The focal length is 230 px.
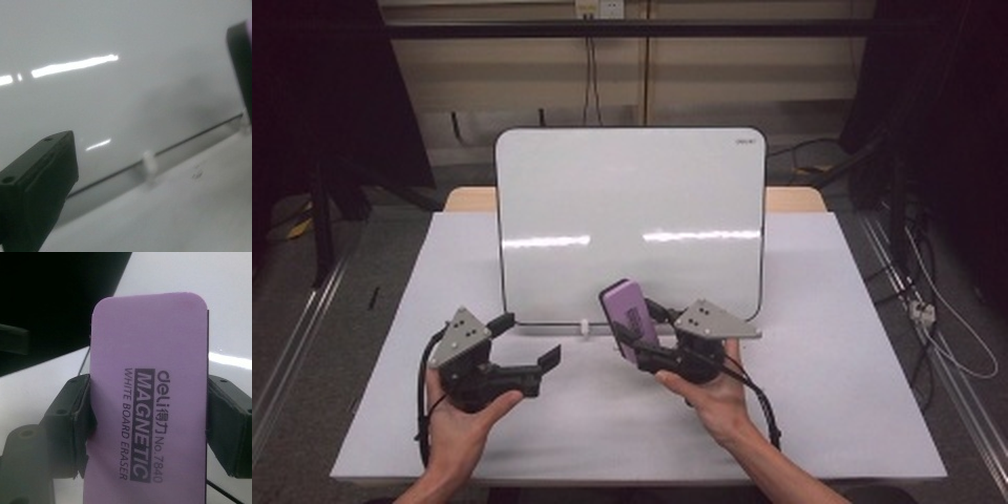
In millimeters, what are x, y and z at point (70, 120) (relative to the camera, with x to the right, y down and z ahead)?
(-45, -5, 196)

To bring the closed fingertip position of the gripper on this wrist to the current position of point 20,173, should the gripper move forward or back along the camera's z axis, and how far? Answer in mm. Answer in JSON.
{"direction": "back", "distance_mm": 45}

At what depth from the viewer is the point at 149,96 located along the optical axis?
0.232m

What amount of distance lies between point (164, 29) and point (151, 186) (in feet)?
0.561

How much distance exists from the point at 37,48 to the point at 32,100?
4.2cm

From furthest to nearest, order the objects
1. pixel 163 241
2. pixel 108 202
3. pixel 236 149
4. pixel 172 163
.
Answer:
pixel 236 149 → pixel 172 163 → pixel 108 202 → pixel 163 241

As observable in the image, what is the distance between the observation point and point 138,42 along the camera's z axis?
23.4 centimetres

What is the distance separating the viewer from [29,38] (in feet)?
0.621

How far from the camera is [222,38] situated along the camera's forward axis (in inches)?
11.57

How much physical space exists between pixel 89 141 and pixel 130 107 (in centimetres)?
5.1

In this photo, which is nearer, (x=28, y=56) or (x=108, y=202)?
(x=28, y=56)

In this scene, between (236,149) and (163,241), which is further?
(236,149)

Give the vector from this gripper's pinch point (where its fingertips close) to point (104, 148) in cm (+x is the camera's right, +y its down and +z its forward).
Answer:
(-4.2, 1.2, 9.5)

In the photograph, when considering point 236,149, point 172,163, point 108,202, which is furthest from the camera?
point 236,149

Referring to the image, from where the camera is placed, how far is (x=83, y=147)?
19.8cm

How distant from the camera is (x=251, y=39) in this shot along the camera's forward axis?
13.2 centimetres

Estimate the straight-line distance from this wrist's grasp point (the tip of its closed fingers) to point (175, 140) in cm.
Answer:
13.3

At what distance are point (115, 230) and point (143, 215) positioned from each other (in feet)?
0.092

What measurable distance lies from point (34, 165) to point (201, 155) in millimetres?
230

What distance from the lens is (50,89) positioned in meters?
0.192

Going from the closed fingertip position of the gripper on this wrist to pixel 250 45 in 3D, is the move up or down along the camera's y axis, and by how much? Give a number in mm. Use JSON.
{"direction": "up", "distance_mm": 58}

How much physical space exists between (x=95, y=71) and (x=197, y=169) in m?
0.151

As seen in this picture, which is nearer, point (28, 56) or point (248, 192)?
point (28, 56)

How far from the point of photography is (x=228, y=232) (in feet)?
0.634

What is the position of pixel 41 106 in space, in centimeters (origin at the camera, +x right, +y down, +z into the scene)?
(-6.5, -1.5, 18.8)

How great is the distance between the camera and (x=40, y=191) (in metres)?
0.071

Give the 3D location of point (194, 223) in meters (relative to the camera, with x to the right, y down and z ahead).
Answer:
(0.062, 0.088, 0.200)
